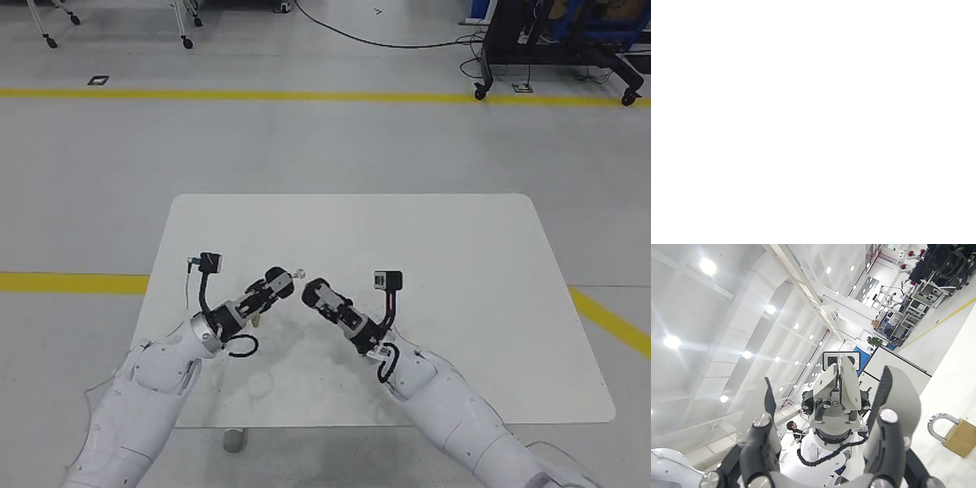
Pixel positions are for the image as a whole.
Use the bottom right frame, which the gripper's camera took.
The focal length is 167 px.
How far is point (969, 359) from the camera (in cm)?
32.9
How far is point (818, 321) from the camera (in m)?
6.22
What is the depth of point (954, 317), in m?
2.86
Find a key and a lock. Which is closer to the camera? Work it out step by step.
Key: pixel (839, 369), depth: about 18.9 cm
Lock: pixel (959, 437), depth: about 21.1 cm
Compare the depths: 18.9 < 21.1
Closer to the camera: key
